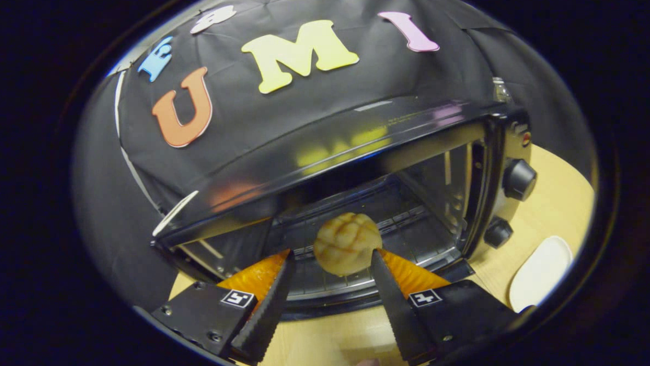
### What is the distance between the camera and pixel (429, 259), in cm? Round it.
16 centimetres

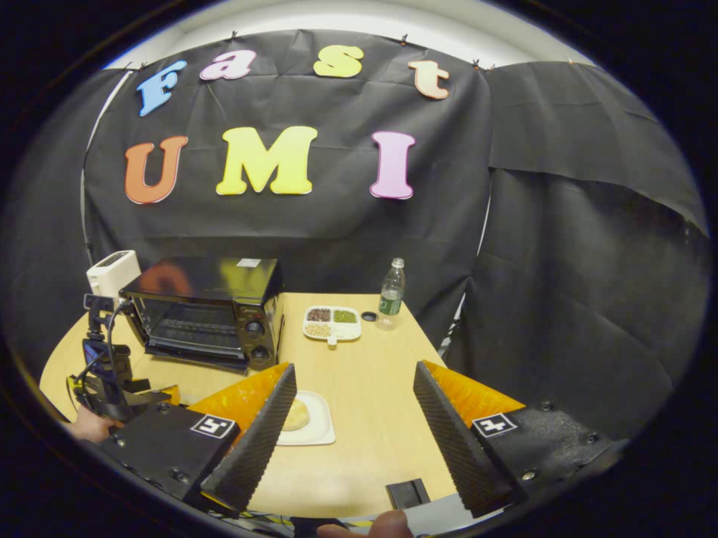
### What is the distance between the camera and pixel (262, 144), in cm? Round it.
71 centimetres

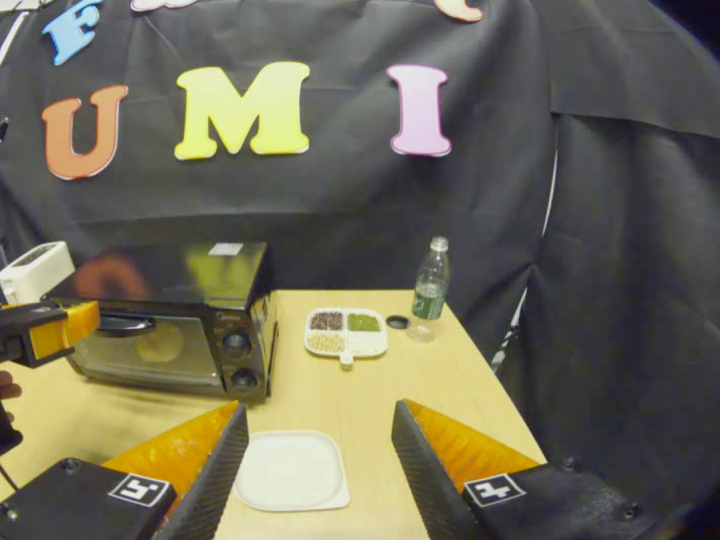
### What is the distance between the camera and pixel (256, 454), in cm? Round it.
34 centimetres

